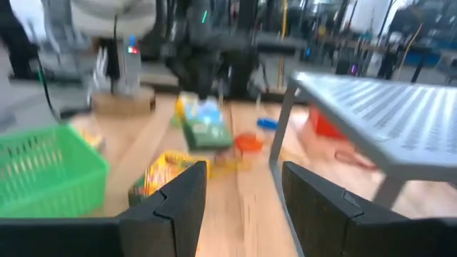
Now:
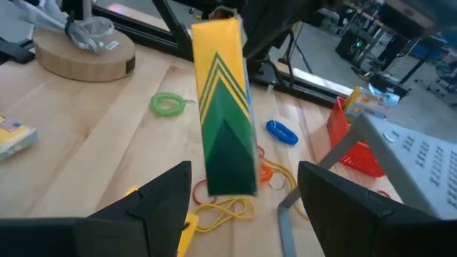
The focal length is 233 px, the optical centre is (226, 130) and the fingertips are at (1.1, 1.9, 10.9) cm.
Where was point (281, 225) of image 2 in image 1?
[272, 169]
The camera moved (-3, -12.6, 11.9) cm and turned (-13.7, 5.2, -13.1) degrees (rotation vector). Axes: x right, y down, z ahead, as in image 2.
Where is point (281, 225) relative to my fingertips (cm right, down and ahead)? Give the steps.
In image 1: (272, 169)
Lens distortion: small
With the camera's turn undone = (272, 169) rotated by (13.7, -5.2, 13.1) degrees = (246, 120)
Shift in y = 120 - 225 = -105 px
Pixels from centre = 120 - 130 = -10 px
Depth = (focal length * move down - pixels from centre * move ahead) / shift = (233 * (-12.6) - (-10) * 11.9) / (-105) = (-2935.8 - (-119)) / (-105) = -2816.8 / (-105) = 26.8 cm
Right of the camera ≈ 6.4 cm
Down from the camera ≈ 11.2 cm
Offset = (right, down, depth) - fingertips = (6.4, 11.2, 26.8) - (1.1, 1.9, 10.9) = (5.3, 9.3, 15.9) cm
Between the fingers? no
